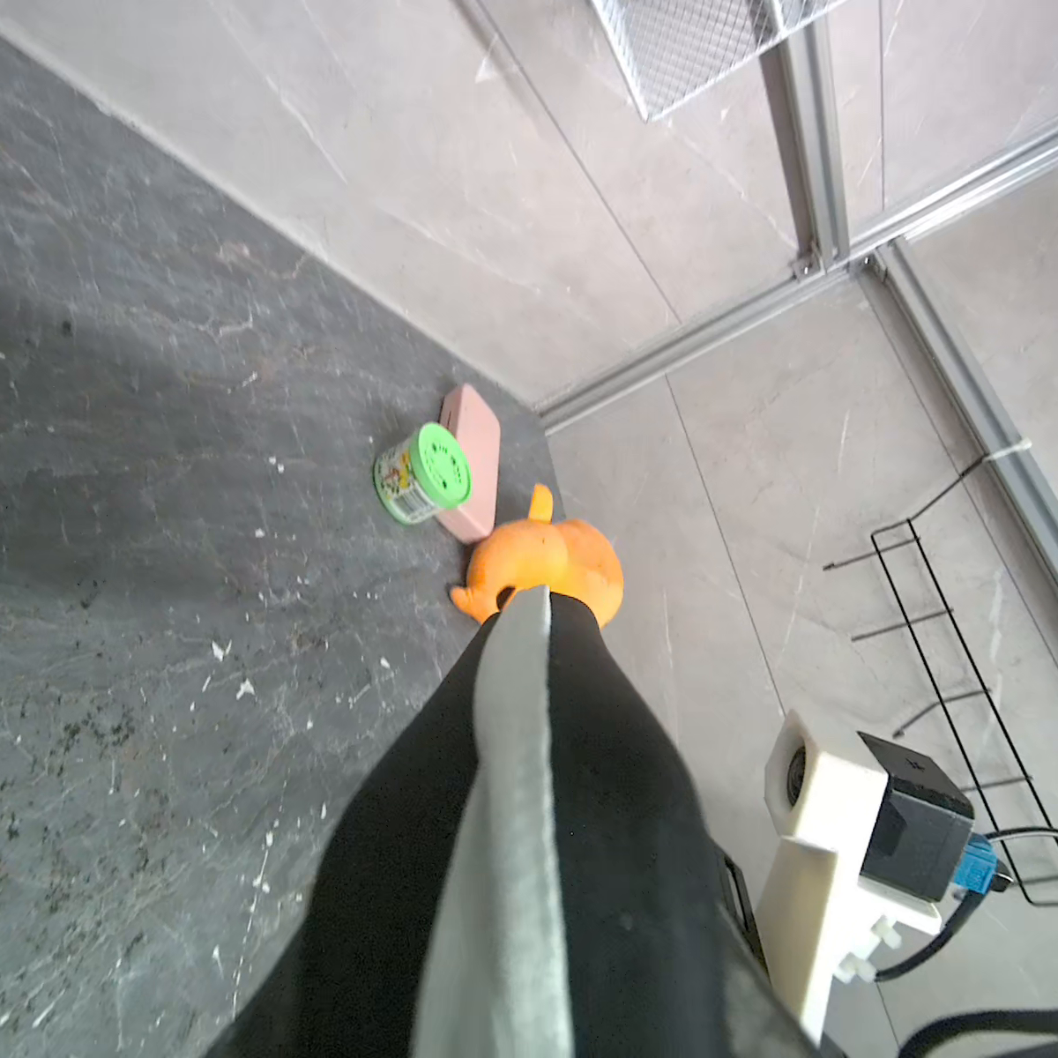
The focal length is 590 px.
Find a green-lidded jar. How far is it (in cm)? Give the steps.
Location: (420, 468)
Edges: (383, 504), (463, 451)
Apparent span = √((463 - 383)² + (504 - 451)²) = 96 px
Actual span ≈ 8.1 cm
Distance = focal length × actual span / apparent span = 590 × 8.1 / 96 = 49.8 cm
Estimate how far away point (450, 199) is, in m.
0.542
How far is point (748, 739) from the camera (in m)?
0.697
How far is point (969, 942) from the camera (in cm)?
56.1
